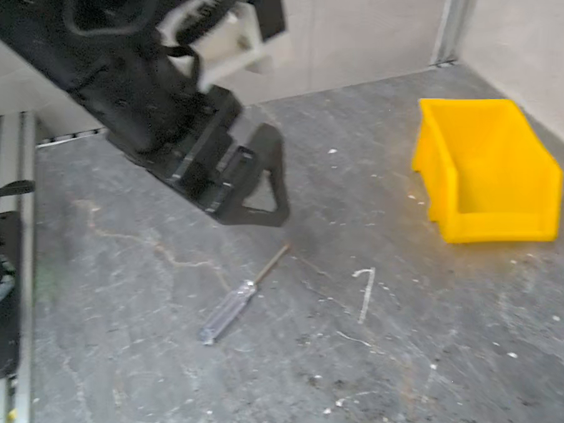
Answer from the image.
bin pixel:
(x=488, y=180)
screwdriver position in the image:
(x=243, y=293)
lens-to-point at (x=157, y=269) distance (cm):
44.5
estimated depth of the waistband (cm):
Waistband not visible
distance between the point at (x=563, y=310) and the grey floor near (x=546, y=407) (cm):
10.9
the point at (x=39, y=11) or the point at (x=167, y=293) farther away:
point at (x=167, y=293)
